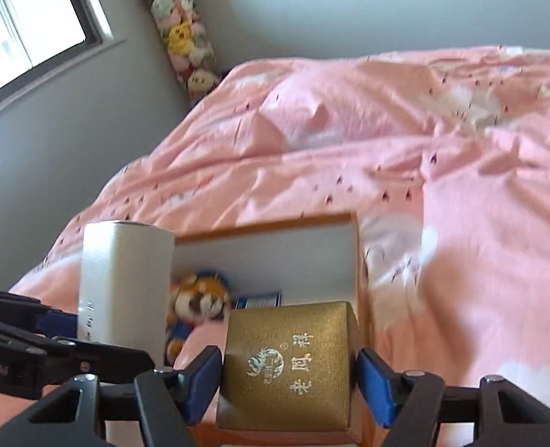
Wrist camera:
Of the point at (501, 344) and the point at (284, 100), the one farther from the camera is the point at (284, 100).
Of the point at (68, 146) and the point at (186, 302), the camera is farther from the point at (68, 146).
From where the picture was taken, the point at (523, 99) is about 64 centimetres away.
